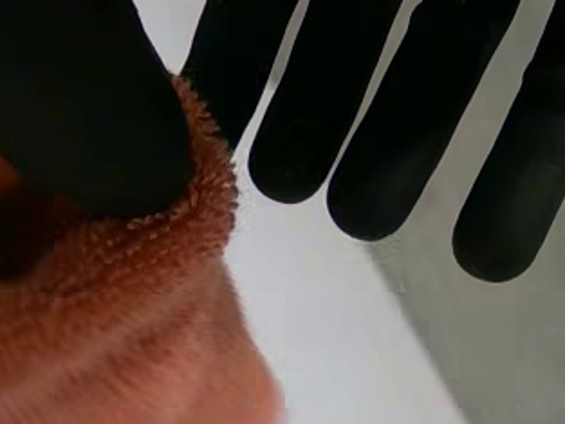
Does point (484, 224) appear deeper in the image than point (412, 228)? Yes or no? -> no
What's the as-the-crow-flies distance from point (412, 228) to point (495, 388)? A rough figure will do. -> roughly 17 centimetres
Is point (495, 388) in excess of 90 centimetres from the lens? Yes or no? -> no
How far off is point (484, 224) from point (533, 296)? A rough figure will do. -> roughly 55 centimetres
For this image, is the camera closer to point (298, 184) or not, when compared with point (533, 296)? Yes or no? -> yes
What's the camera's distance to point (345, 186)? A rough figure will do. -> roughly 13 centimetres
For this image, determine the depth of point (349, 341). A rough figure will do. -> roughly 53 centimetres
